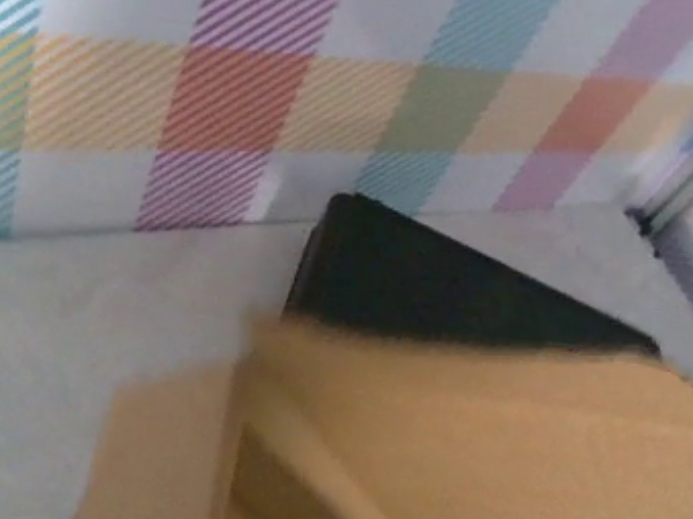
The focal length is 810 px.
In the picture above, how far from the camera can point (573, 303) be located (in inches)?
25.33

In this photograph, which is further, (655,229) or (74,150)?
(655,229)

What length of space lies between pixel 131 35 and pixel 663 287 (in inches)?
23.50

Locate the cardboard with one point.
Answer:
[516,434]

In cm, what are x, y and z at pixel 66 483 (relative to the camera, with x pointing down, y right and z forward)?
(13.0, -16.3, 45.9)

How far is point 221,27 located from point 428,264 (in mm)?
228

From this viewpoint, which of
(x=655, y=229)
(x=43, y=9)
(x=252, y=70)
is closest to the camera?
(x=43, y=9)

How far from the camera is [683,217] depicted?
0.900 meters

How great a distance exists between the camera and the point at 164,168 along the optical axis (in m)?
0.562

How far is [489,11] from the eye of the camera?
56.3 cm

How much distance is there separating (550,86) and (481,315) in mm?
208

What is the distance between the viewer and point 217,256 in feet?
2.012

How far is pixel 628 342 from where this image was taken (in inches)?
25.26

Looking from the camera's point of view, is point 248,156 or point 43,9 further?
point 248,156

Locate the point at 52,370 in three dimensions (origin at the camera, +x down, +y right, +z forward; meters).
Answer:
(0.070, -0.185, 0.500)

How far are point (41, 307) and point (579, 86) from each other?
45.8cm

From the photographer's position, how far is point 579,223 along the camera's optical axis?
2.736ft

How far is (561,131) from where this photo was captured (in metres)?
0.724
